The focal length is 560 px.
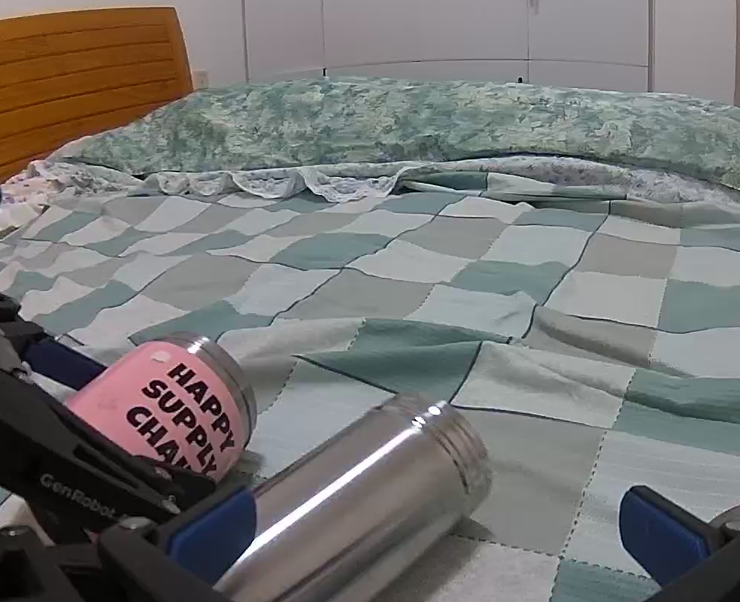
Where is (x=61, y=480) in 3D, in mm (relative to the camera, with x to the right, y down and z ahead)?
(-96, 51, 145)

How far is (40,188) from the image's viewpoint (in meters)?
1.137

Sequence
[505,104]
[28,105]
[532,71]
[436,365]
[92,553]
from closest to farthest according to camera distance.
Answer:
[92,553] < [436,365] < [505,104] < [28,105] < [532,71]

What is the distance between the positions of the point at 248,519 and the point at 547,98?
87.6cm

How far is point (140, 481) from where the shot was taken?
17.7cm

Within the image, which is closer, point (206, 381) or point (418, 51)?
point (206, 381)

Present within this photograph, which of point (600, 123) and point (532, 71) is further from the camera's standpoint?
point (532, 71)

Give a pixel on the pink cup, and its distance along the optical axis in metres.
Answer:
[168, 416], 0.228 metres

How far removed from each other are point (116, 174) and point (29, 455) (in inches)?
47.48

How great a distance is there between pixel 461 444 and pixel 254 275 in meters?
0.398

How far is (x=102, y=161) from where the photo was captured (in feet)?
4.038

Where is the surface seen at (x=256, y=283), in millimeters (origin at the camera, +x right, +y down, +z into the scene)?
(-113, -19, 552)

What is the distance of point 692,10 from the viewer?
1493 millimetres

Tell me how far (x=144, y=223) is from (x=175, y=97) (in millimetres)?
1374

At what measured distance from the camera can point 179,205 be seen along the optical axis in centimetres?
91.3

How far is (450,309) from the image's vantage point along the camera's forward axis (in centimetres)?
45.6

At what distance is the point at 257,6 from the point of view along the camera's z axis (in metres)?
2.300

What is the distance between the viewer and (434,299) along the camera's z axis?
1.567ft
